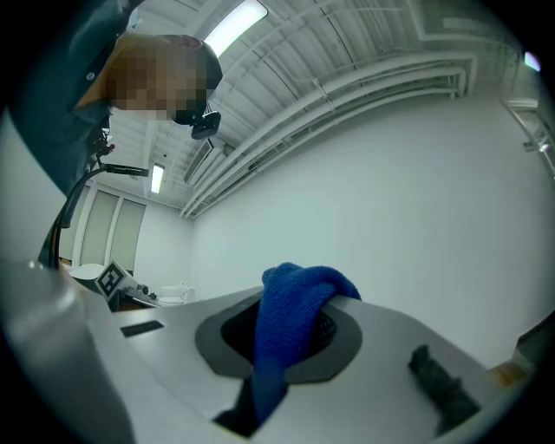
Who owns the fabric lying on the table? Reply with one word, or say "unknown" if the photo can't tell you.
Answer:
Unknown
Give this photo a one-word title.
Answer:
Workshop
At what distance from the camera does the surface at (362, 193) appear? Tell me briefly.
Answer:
Estimated at 0.91 meters.
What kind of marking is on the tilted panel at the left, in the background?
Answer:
A black and white square marker
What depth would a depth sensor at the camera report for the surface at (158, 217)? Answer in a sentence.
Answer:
The depth is 3.03 meters.
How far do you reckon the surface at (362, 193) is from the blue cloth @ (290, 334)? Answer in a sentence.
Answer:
It comes to 1.10 meters.
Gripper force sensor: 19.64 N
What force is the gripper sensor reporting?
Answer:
19.64 N
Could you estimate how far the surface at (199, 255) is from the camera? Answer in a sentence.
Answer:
The depth is 2.93 meters.
